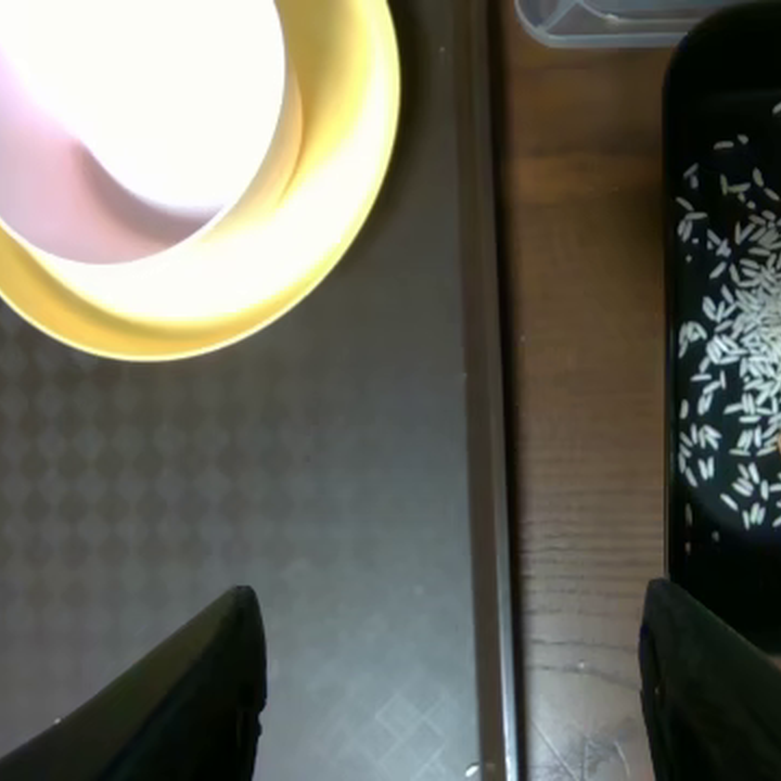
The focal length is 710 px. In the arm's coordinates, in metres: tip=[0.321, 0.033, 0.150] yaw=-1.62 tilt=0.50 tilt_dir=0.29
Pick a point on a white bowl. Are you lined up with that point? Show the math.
White bowl: at (129, 100)
Where the gripper would land: (521, 504)
Error right in the picture ≈ -0.152 m
Error up in the picture ≈ 0.155 m
Picture right, in the arm's axes = (cos(yaw), sin(yaw)) = (cos(-1.62), sin(-1.62)) = (-0.049, -0.999)
Picture up, in the arm's axes = (-sin(yaw), cos(yaw)) = (0.999, -0.049)
Move = error right × picture right + error up × picture up = -0.152 × (-0.049, -0.999) + 0.155 × (0.999, -0.049) = (0.162, 0.144) m
Goal = tip + move = (0.321, 0.033) + (0.162, 0.144) = (0.483, 0.177) m
Distance to move = √(0.162² + 0.144²) = 0.217 m
Lined up (within 0.02 m)? 0.217 ≥ 0.02, so no
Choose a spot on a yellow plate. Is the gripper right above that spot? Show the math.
Yellow plate: at (244, 278)
Where the gripper would land: (521, 504)
Error right in the picture ≈ -0.103 m
Error up in the picture ≈ 0.083 m
Picture right, in the arm's axes = (cos(yaw), sin(yaw)) = (cos(-1.62), sin(-1.62)) = (-0.049, -0.999)
Picture up, in the arm's axes = (-sin(yaw), cos(yaw)) = (0.999, -0.049)
Move = error right × picture right + error up × picture up = -0.103 × (-0.049, -0.999) + 0.083 × (0.999, -0.049) = (0.088, 0.099) m
Goal = tip + move = (0.321, 0.033) + (0.088, 0.099) = (0.409, 0.132) m
Distance to move = √(0.088² + 0.099²) = 0.132 m
Lined up (within 0.02 m)? 0.132 ≥ 0.02, so no
